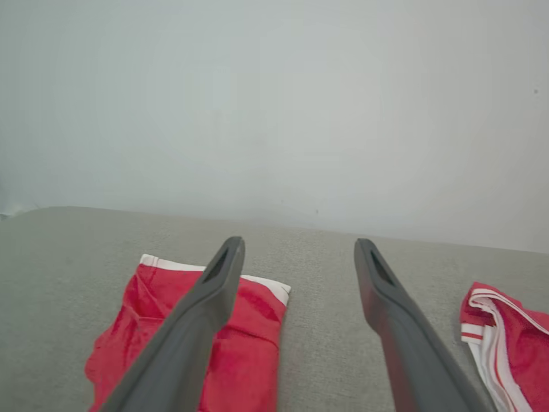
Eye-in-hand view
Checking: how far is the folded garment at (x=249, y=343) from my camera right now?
Looking through the camera, the folded garment at (x=249, y=343) is about 22.4 centimetres away.

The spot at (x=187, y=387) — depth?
Along the camera's viewing axis, the spot at (x=187, y=387) is 6.4 centimetres out.

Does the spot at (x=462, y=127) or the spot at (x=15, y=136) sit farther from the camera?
Ranking the spot at (x=462, y=127) and the spot at (x=15, y=136) by depth, the farther comes out as the spot at (x=15, y=136).

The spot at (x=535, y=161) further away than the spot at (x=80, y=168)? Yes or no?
No

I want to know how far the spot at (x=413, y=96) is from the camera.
The estimated depth of the spot at (x=413, y=96) from the camera is 51.6 centimetres.

